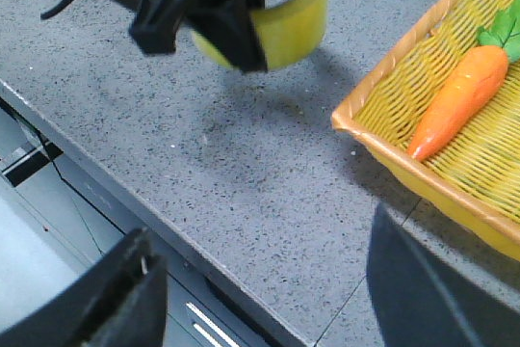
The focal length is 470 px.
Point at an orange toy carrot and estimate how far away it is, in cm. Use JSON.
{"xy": [479, 76], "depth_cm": 38.3}
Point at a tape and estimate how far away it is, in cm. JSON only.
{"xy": [290, 28], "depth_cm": 32.8}
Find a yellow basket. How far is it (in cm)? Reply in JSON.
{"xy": [495, 180], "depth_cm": 36.3}
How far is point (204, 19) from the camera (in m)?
0.289
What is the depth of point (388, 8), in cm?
50.5
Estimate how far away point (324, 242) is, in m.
0.335
